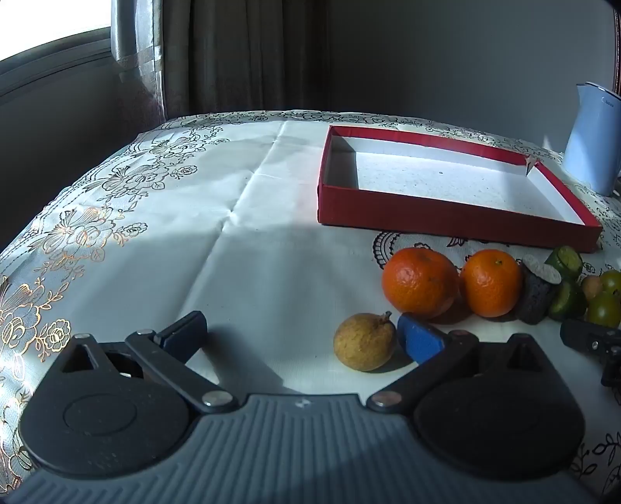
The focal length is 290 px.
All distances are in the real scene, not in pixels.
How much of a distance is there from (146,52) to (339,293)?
0.698 metres

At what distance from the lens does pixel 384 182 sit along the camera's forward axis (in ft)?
0.946

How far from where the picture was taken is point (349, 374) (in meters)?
0.130

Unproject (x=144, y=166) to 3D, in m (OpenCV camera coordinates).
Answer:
(-0.215, -0.108, 0.341)

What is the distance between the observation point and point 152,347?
3.27 inches

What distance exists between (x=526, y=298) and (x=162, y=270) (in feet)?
0.806

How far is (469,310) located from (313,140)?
323 mm

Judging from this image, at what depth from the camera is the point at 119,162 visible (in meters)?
0.375

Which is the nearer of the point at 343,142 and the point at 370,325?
the point at 370,325

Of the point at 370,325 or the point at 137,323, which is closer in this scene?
the point at 370,325

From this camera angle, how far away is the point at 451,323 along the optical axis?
15.2 cm

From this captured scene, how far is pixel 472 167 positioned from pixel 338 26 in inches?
42.42

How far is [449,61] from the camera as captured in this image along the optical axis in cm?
89.3

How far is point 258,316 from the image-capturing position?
159 mm

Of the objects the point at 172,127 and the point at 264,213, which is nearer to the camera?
the point at 264,213

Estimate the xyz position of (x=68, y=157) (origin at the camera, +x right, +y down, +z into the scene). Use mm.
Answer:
(-579, -219, 516)

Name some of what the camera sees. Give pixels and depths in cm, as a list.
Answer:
- shallow red box [446,221]: 21.0 cm
- small tan longan [365,341]: 12.1 cm
- floral tablecloth [175,233]: 22.2 cm
- curtain [233,58]: 66.6 cm

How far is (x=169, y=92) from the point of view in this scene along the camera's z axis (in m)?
0.561
